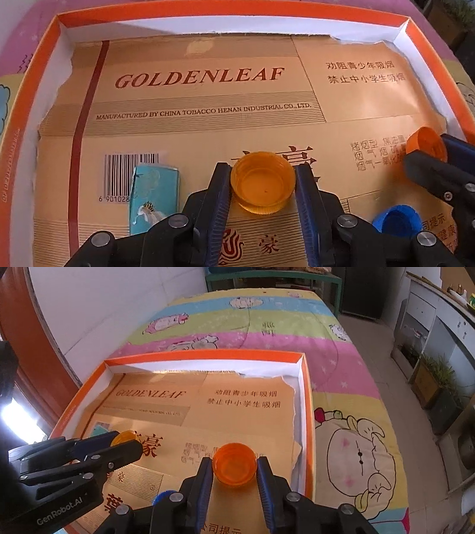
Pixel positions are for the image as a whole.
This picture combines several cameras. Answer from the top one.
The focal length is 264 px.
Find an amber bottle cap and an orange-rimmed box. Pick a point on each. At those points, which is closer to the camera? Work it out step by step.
Amber bottle cap: at (263, 186), depth ≈ 12.2 cm
Orange-rimmed box: at (227, 8), depth ≈ 17.9 cm
Compare the depths: 12.2 < 17.9
Answer: amber bottle cap
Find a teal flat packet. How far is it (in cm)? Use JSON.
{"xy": [155, 194], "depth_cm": 10.6}
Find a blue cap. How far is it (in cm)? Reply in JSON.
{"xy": [398, 220], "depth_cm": 12.3}
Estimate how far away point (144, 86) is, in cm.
15.6
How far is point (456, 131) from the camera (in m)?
0.17
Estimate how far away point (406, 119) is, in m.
0.17
